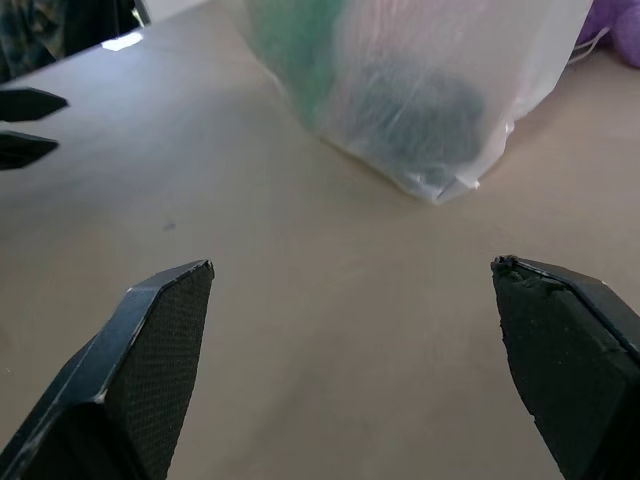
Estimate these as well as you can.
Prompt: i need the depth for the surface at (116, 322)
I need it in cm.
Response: Approximately 6.7 centimeters.

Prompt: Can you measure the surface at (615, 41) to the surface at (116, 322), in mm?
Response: Approximately 338 millimeters.

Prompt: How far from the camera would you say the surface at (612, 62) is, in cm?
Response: Approximately 27.1 centimeters.

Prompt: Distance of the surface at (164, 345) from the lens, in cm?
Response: Approximately 7.3 centimeters.

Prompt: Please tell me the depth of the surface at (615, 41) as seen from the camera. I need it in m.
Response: Approximately 0.260 meters.

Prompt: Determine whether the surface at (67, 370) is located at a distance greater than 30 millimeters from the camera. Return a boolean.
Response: True

